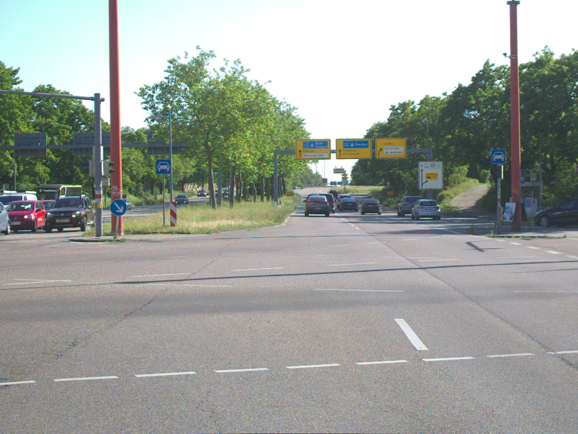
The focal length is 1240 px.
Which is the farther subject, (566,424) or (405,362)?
(405,362)

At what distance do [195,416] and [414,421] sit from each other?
157cm

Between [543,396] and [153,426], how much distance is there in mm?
3245

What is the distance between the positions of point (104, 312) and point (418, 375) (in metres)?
6.53

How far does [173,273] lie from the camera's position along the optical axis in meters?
24.4

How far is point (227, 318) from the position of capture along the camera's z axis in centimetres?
1557

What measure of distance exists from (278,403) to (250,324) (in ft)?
18.1

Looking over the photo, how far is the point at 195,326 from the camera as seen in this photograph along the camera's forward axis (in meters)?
14.6

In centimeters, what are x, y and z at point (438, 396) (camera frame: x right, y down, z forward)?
(117, 140, 970)

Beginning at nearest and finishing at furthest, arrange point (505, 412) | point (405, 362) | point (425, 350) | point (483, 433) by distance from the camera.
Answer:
1. point (483, 433)
2. point (505, 412)
3. point (405, 362)
4. point (425, 350)

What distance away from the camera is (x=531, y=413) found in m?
9.08

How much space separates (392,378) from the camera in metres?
10.8

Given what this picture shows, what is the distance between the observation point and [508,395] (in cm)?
992

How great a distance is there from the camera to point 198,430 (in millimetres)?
8379

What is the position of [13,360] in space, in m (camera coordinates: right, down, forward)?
(-2.64, 1.37, 11.88)

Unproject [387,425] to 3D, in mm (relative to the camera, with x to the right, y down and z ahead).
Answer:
(678, 1422, 8505)

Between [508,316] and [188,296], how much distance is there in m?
5.18

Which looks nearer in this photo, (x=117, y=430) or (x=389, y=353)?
(x=117, y=430)

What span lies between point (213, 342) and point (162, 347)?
600 millimetres

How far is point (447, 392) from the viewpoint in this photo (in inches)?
385

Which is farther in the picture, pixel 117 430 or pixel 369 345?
pixel 369 345

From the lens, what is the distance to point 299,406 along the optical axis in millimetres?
9430

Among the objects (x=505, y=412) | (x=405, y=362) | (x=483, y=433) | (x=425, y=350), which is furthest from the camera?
(x=425, y=350)
